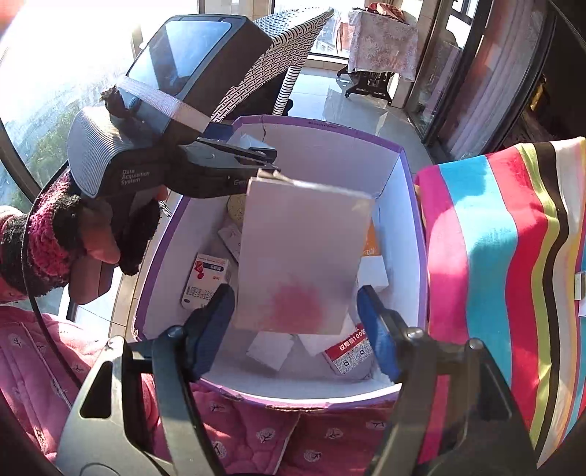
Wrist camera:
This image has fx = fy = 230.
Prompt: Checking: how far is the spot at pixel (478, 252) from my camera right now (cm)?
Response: It's 13.2 cm away.

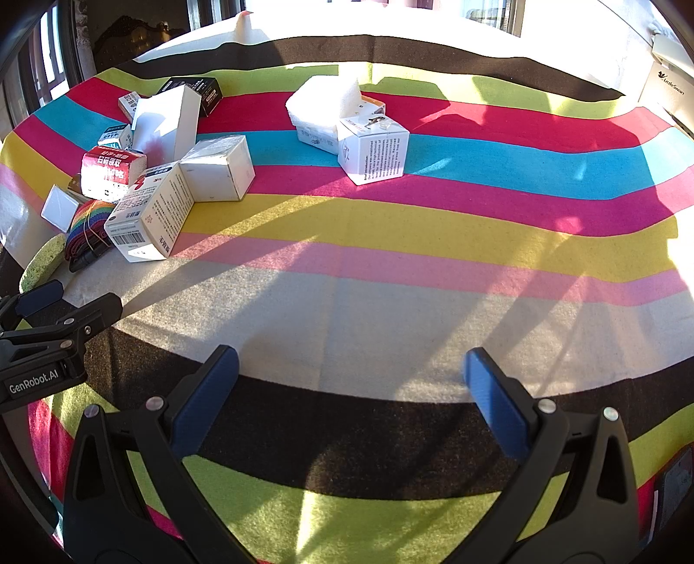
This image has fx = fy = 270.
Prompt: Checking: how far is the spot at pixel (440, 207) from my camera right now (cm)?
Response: It's 17.6 cm away.

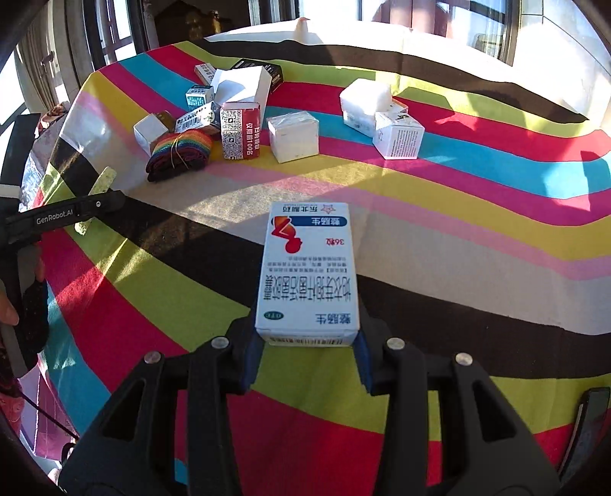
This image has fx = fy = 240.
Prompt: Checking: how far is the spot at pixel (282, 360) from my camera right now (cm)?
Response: It's 11.2 cm away.

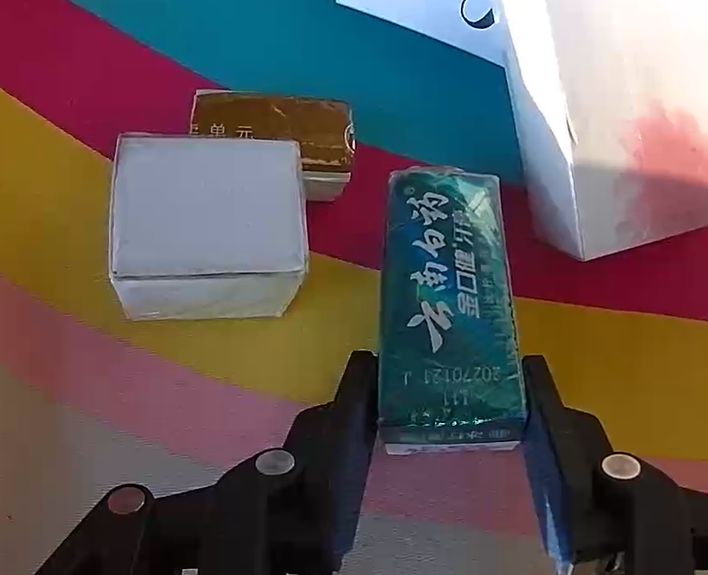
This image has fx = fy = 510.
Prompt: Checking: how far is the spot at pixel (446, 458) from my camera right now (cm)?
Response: It's 11.7 cm away.

